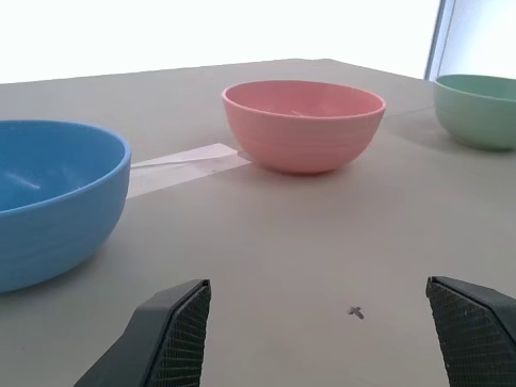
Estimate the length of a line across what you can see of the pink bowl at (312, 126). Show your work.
True span ≈ 12.3 cm
Edges: (230, 126), (377, 126)
Apparent span = 377 - 230 = 147 px
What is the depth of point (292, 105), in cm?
44.3
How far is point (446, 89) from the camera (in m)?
0.416
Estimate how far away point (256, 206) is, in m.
0.317
